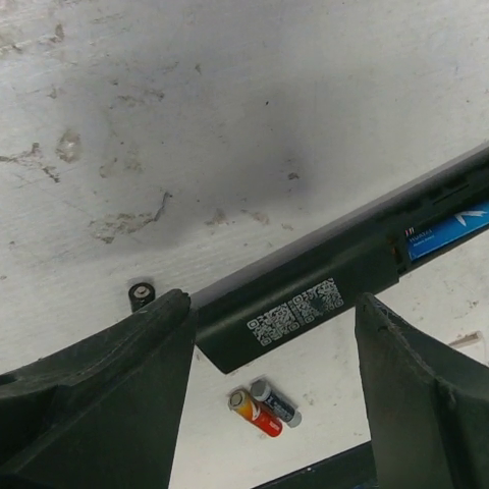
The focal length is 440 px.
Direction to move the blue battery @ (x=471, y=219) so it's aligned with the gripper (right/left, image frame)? left
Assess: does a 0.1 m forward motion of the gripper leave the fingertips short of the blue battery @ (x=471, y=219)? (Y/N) N
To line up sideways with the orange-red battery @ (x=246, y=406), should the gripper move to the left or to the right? left
